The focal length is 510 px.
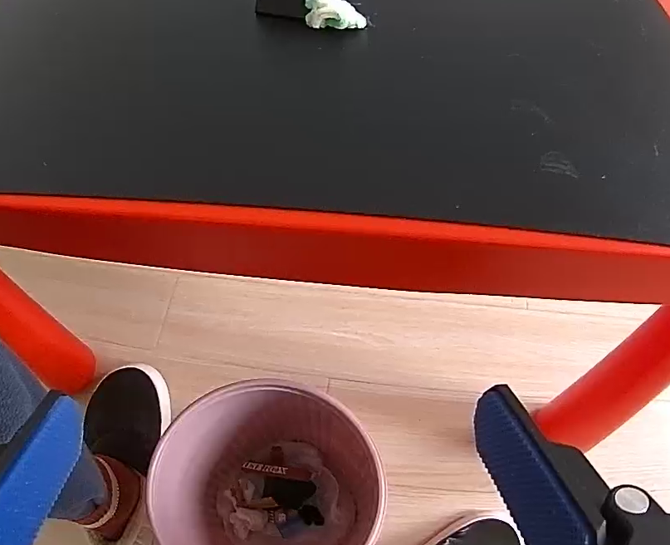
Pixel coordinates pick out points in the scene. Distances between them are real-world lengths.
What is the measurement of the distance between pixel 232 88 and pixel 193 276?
0.520m

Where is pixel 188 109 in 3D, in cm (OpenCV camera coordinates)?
(-7.9, -9.0, 26.4)

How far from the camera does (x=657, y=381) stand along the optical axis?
37.2cm

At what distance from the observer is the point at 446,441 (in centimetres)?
62.4

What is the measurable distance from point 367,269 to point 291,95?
4.10 inches

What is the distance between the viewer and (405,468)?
0.608 m

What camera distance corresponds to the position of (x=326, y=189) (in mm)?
230

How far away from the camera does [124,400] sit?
0.614 m

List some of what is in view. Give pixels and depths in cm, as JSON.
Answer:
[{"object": "wad", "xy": [335, 11], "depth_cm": 28.3}]

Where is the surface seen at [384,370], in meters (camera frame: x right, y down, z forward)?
(0.068, 0.131, 0.675)

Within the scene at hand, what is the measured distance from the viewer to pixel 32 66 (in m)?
0.302

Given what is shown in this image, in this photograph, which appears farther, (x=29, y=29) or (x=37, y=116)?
(x=29, y=29)

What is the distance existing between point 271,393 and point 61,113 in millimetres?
308

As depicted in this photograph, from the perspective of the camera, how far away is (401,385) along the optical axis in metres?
0.664

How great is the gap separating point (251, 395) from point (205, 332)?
0.266 meters

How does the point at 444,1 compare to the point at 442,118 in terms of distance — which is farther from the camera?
the point at 444,1

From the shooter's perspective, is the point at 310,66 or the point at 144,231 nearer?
the point at 144,231

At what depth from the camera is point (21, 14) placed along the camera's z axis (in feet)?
1.155
